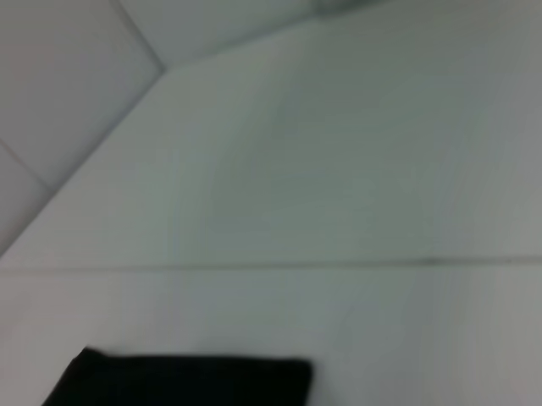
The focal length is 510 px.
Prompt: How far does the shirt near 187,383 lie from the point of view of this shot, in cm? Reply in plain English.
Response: The shirt near 187,383 lies at roughly 41.0 cm from the camera.

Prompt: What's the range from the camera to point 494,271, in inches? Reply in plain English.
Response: The estimated depth of point 494,271 from the camera is 14.1 in.

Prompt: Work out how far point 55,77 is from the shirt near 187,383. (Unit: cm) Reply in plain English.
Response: The segment joining point 55,77 and the shirt near 187,383 has a length of 73.3 cm.

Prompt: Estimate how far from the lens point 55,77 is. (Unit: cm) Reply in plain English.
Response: In this image, the depth of point 55,77 is roughly 94.5 cm.

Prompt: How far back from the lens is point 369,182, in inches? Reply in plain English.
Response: The distance from the camera to point 369,182 is 19.5 in.

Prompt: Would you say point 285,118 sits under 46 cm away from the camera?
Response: No

